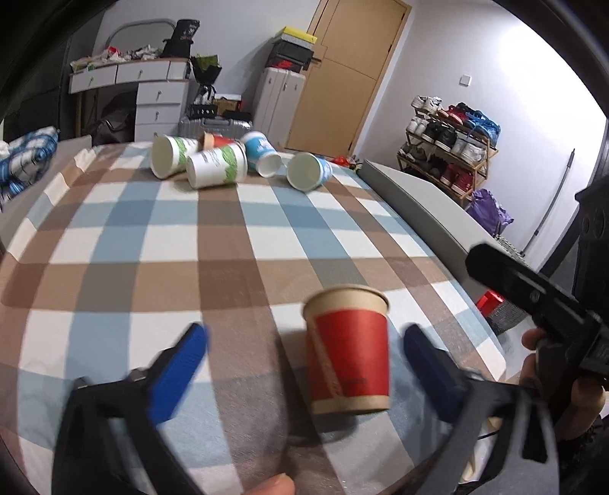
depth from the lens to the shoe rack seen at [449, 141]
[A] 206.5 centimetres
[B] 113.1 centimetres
[B] 113.1 centimetres

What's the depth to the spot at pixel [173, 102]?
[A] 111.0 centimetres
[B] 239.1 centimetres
[A] 111.0 centimetres

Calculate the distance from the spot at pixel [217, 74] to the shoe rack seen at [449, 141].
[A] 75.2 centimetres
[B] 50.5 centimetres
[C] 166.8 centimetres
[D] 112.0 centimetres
[C] 166.8 centimetres

